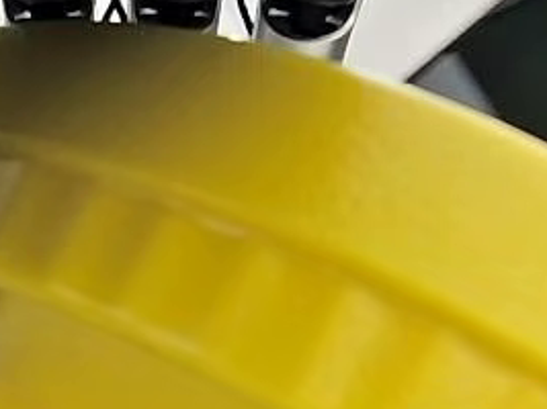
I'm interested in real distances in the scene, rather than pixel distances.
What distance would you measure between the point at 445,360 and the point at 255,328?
0.018 m

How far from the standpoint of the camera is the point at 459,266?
0.069 metres

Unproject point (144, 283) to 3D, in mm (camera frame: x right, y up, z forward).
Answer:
(-13, -8, 67)

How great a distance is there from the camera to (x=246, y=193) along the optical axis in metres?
0.069

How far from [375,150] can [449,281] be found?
1.6cm

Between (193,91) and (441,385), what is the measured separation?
4.0 centimetres

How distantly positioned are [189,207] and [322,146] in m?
0.016

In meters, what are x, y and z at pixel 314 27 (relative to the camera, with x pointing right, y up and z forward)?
(0.006, 0.030, 0.120)

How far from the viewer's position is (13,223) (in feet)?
0.237

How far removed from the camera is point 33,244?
70mm

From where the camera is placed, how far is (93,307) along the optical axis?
0.218ft

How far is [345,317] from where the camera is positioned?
0.066m

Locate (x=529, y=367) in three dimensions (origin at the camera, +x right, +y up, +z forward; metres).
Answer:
(0.023, -0.015, 0.067)

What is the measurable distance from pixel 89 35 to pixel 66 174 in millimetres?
20

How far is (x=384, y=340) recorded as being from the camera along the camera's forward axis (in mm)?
66

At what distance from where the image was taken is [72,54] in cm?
8.1

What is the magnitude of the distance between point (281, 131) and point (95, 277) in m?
0.026

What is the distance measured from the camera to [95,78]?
0.078 meters
